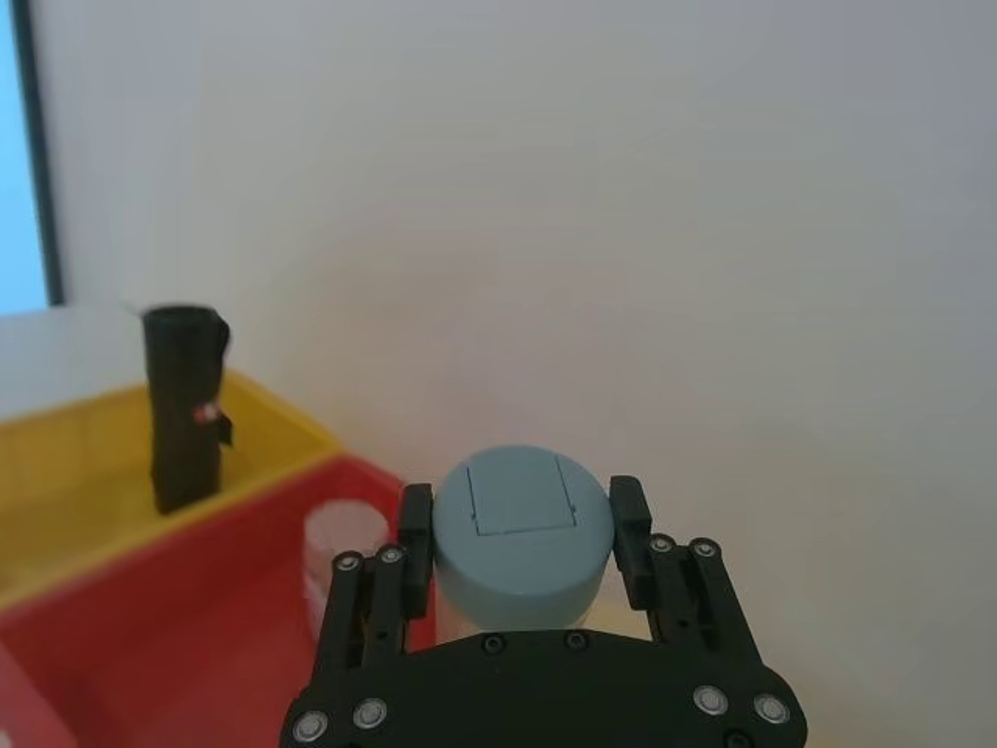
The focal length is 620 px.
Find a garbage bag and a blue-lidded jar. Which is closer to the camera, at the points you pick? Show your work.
Garbage bag: at (183, 405), depth ≈ 41.3 cm
Blue-lidded jar: at (514, 539), depth ≈ 15.7 cm
Depths: 15.7 < 41.3
Closer to the camera: blue-lidded jar
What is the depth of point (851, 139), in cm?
28.1
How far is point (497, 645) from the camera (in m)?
0.114
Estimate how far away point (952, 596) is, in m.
0.312
